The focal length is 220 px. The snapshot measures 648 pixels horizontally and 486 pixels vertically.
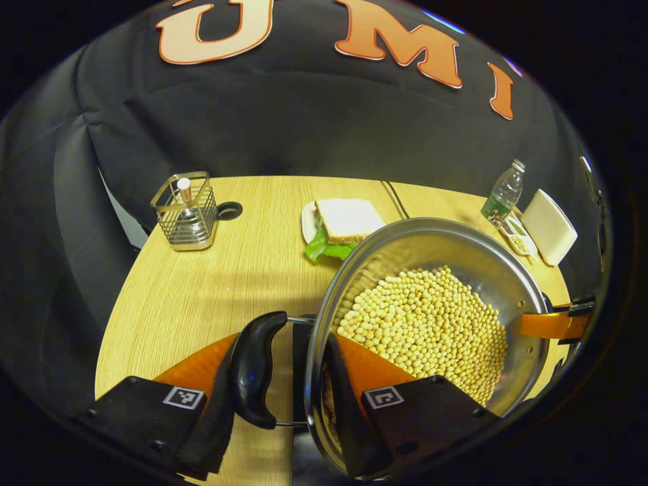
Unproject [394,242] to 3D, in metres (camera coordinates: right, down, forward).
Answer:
(0.066, 0.000, 0.190)

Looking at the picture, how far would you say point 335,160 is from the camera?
50.8 centimetres

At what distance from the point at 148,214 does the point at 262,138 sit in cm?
49.2

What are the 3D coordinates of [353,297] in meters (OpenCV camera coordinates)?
(0.028, 0.056, 0.190)

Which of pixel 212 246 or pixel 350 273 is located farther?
pixel 212 246

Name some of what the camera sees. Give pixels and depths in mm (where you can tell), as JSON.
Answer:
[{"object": "black side handle", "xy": [256, 368], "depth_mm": 93}, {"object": "wire utensil basket", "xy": [187, 210]}, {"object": "sandwich plate", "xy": [341, 227], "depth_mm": 335}, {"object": "steel pot", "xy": [445, 256], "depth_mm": 222}]

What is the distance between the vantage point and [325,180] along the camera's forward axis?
51.9 cm

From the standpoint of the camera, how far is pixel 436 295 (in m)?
0.209

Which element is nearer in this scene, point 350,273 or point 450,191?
point 350,273

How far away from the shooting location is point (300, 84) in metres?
0.324

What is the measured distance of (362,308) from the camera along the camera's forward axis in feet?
0.612

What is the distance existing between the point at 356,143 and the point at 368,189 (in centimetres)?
13.4

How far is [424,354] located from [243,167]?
0.580 m

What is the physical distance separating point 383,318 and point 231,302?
19.0 centimetres

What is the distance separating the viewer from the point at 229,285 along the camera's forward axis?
27.1cm

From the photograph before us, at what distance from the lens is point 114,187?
0.398 metres

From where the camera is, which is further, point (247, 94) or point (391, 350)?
point (247, 94)

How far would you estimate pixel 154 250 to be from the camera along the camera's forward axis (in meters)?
0.285
